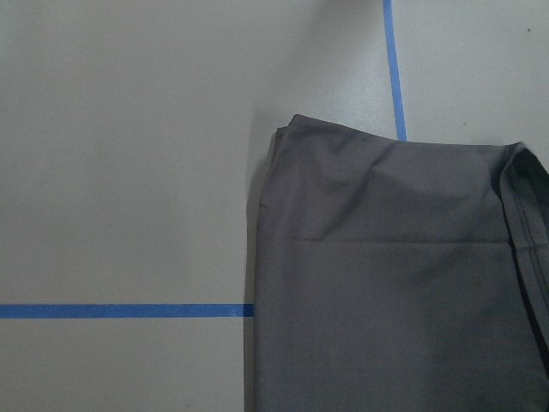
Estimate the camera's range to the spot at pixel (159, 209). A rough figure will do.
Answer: I'd estimate 0.33m.
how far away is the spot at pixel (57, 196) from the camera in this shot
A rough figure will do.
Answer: 0.31m from the camera.
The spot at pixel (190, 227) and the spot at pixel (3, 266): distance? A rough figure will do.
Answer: Looks like 0.14m.
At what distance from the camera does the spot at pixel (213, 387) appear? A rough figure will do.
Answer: 0.30m, roughly.
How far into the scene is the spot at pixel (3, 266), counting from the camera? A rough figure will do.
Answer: 0.29m, roughly.
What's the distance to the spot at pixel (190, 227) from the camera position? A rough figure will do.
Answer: I'd say 0.33m.
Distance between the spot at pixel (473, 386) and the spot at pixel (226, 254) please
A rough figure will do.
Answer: Around 0.24m, point to point.
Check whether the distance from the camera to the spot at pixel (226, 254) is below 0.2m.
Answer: no
